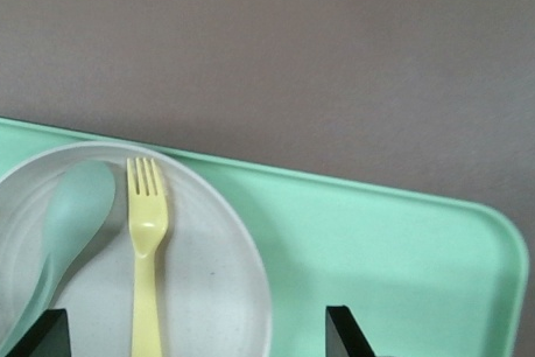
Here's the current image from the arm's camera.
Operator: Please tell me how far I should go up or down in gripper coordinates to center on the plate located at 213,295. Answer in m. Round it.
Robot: Down by 0.04 m
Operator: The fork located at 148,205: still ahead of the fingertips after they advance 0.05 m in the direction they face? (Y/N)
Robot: Y
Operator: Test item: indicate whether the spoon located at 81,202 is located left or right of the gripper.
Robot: Left
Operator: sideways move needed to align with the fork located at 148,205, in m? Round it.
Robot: Left by 0.04 m
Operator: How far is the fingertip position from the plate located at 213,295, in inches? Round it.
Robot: Approximately 5 in
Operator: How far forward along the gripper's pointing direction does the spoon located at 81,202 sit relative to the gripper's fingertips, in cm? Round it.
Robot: Approximately 10 cm
